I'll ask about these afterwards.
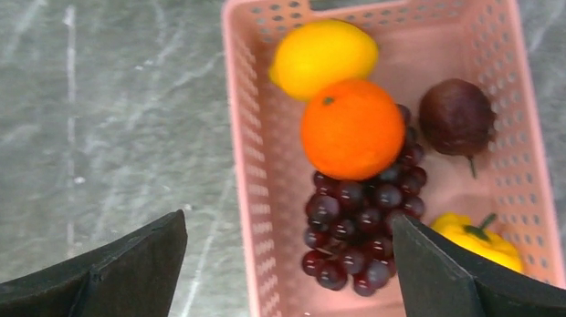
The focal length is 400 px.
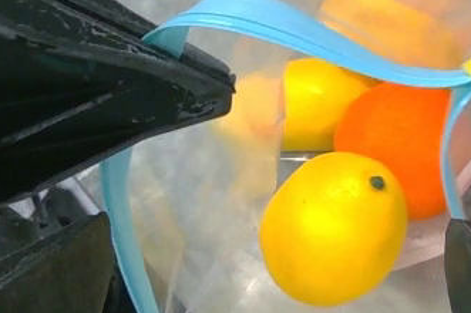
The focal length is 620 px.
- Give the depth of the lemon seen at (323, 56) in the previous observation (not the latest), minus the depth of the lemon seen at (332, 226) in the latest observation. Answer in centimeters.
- 4 cm
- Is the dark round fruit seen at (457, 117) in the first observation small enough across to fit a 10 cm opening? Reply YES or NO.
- YES
